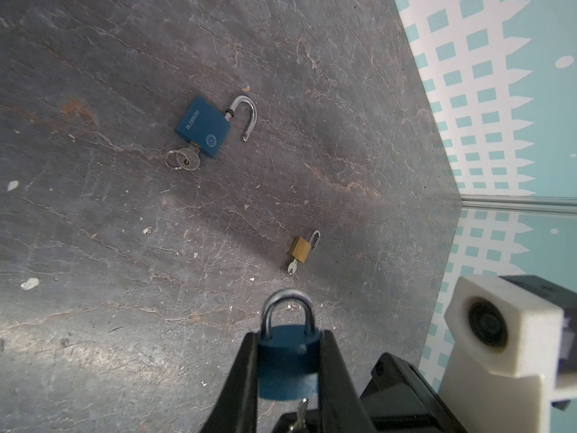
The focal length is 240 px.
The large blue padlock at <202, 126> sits 20.5 cm from the camera.
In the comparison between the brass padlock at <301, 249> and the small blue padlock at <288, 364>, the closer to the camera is the small blue padlock.
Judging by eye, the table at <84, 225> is 17.1 cm from the camera.
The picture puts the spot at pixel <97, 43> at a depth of 16.5 cm.
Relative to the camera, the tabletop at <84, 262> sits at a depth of 17.3 cm.
